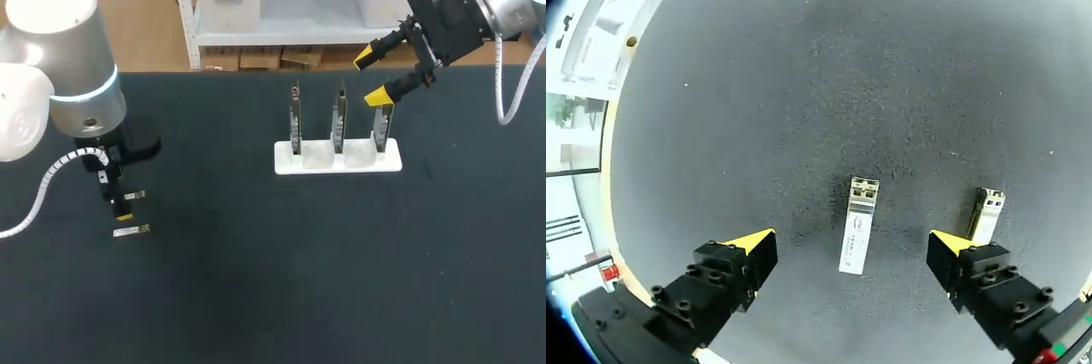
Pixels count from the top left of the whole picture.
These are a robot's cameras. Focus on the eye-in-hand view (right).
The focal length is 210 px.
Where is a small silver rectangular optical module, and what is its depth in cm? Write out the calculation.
Location: (859, 225)
Edge pixels: (845, 224), (871, 228)
Apparent span = √((871 − 845)² + (228 − 224)²) = 26 px
Actual span ≈ 1.4 cm
Distance from the camera = focal length × actual span / apparent span = 210 × 1.4 / 26 = 11.3 cm
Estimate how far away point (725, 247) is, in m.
0.071
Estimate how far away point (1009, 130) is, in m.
0.105
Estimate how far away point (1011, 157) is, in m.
0.105
